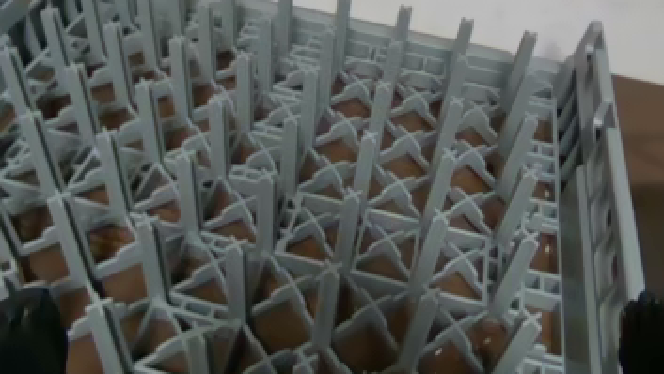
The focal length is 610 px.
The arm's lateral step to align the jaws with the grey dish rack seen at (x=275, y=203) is 0.041 m to the left.
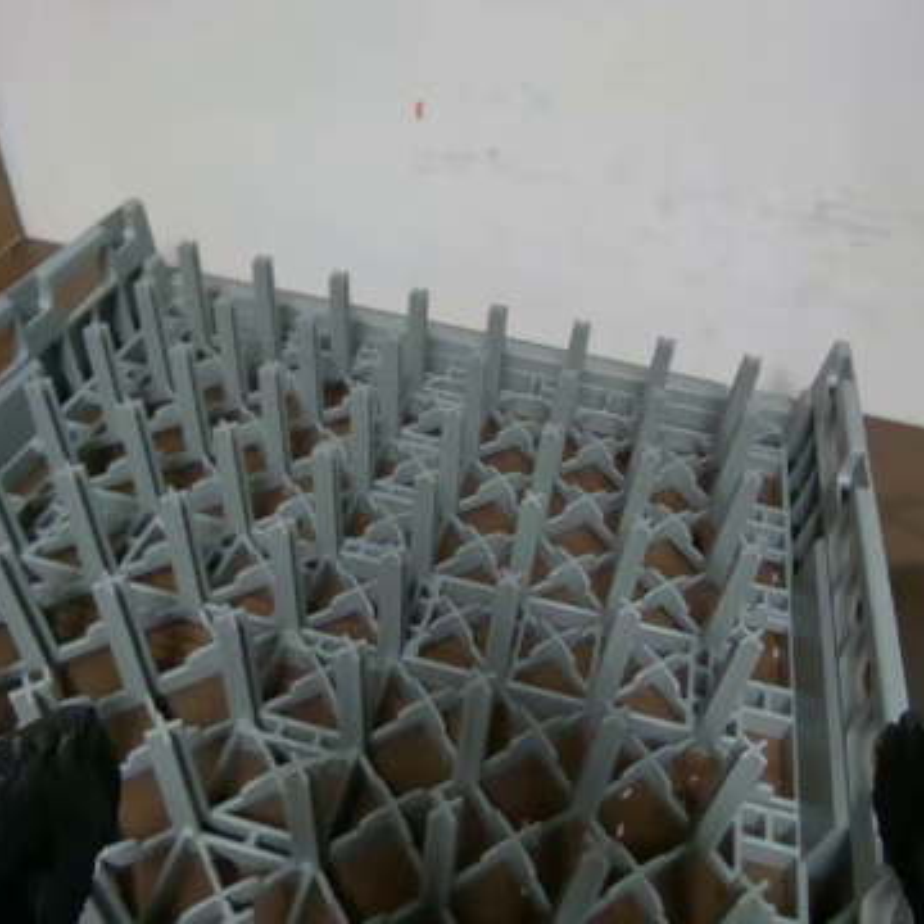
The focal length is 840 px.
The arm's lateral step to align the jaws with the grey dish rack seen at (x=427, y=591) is 0.032 m to the left.
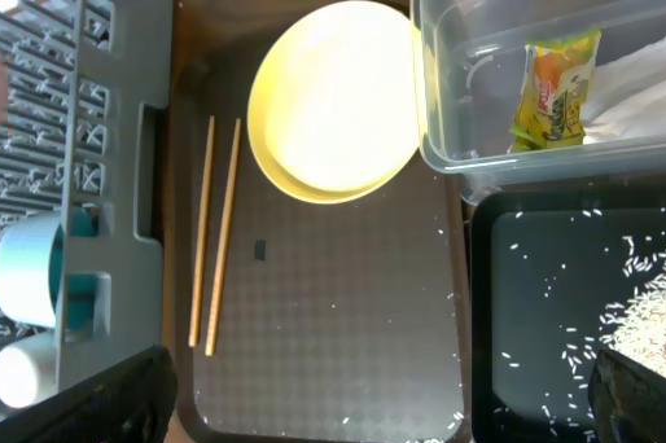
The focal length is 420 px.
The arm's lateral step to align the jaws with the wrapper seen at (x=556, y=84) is 0.118 m to the right.
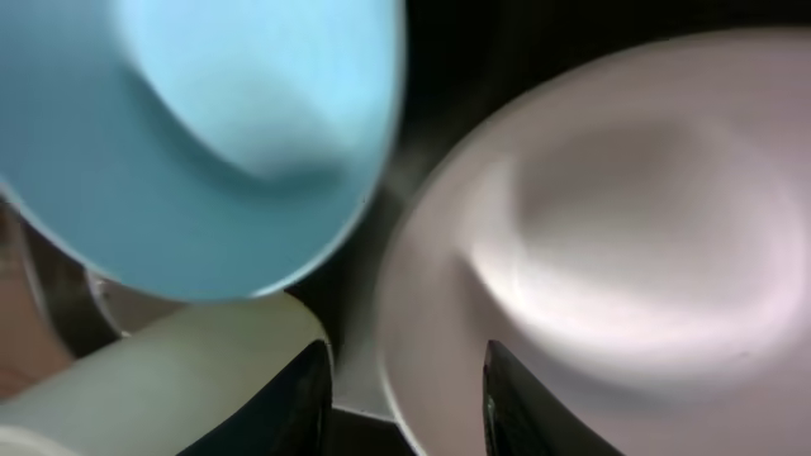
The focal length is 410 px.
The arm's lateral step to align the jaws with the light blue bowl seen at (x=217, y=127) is 0.062 m to the left.
